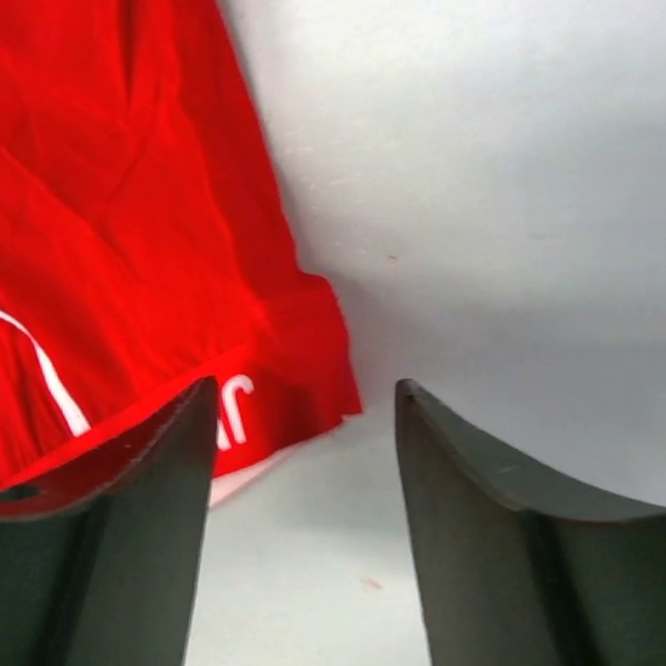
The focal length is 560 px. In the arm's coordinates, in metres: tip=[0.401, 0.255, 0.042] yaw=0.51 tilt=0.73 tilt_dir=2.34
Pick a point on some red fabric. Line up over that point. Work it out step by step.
Red fabric: at (63, 129)
Spot straight below the gripper: (314, 378)
Gap right in the image ≈ -0.081 m
Gap up in the image ≈ 0.073 m
Image right, in the arm's axes = (cos(yaw), sin(yaw)) = (cos(0.51), sin(0.51)) = (0.873, 0.488)
Image up, in the arm's axes = (-sin(yaw), cos(yaw)) = (-0.488, 0.873)
Move = gap right · image right + gap up · image up = -0.081 · (0.873, 0.488) + 0.073 · (-0.488, 0.873) = (-0.106, 0.024) m
Target = tip + move = (0.401, 0.255) + (-0.106, 0.024) = (0.295, 0.279) m
Length of the move = √((-0.106)² + 0.024²) = 0.109 m
Lined up before moving (within 0.02 m)? 0.109 ≥ 0.02, so no
